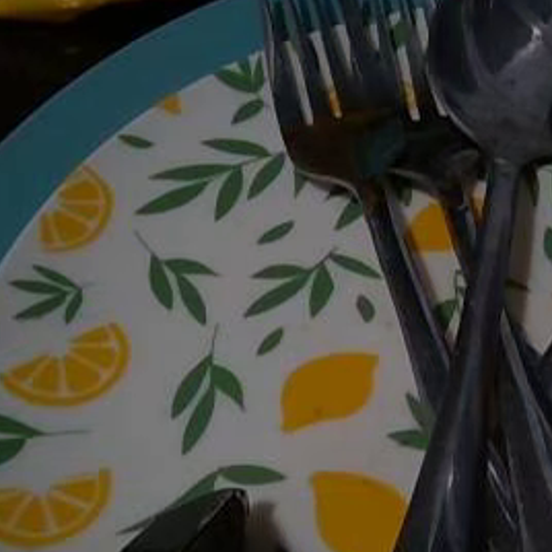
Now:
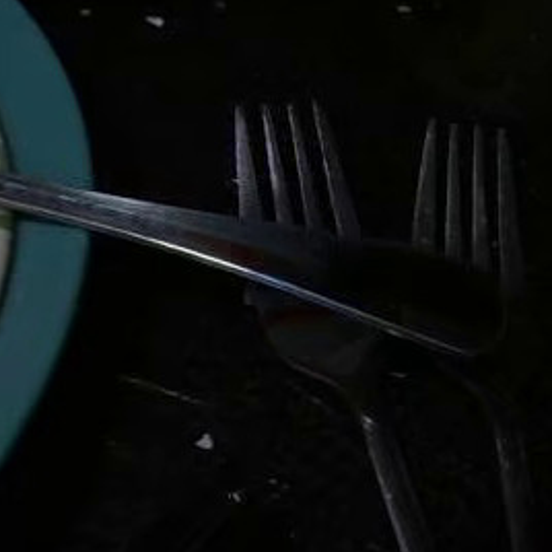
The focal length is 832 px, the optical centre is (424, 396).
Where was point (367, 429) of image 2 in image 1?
moved
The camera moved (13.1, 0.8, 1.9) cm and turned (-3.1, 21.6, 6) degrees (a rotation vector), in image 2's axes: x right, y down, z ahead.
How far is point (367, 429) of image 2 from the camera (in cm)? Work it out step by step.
In image 1: it moved, so can't triangulate
Depth by eye ≈ 12.2 cm
